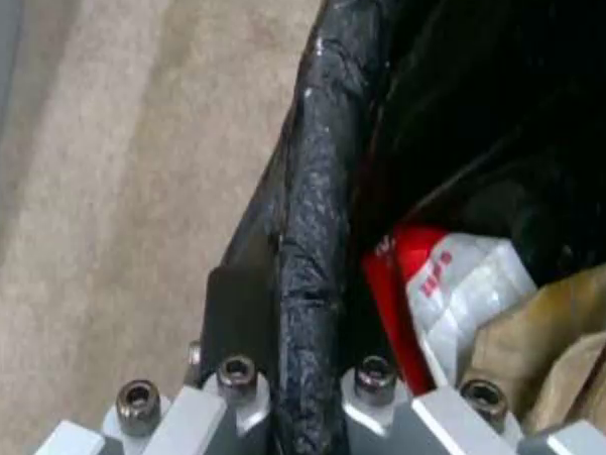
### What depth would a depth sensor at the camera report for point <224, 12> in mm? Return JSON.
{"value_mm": 595}

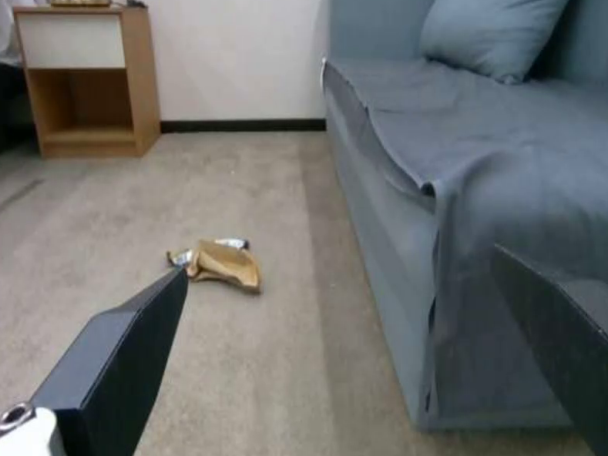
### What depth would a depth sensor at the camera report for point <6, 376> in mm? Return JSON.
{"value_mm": 650}

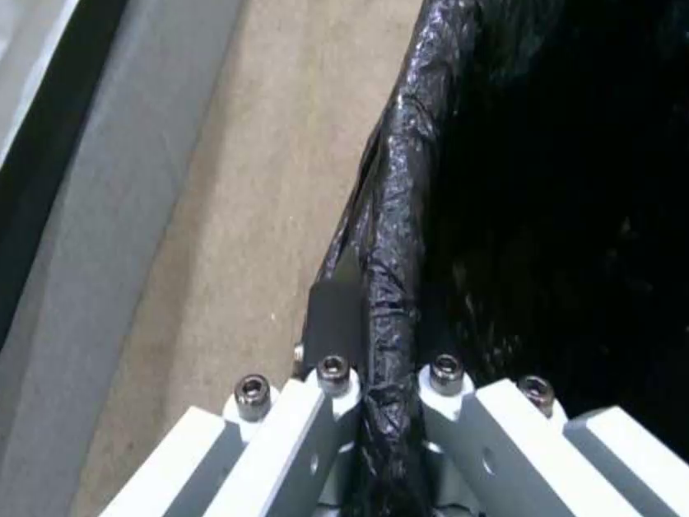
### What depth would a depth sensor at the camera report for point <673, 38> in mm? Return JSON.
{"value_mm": 166}

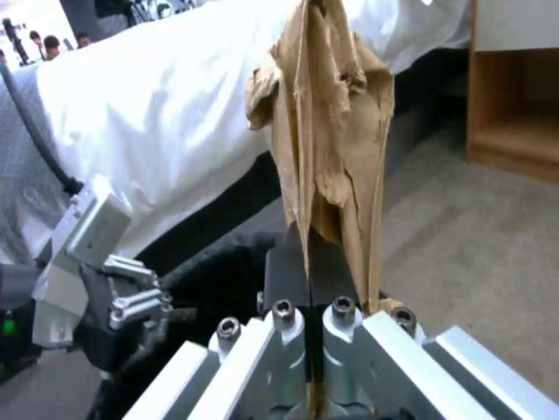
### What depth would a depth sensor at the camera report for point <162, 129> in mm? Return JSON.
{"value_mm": 510}

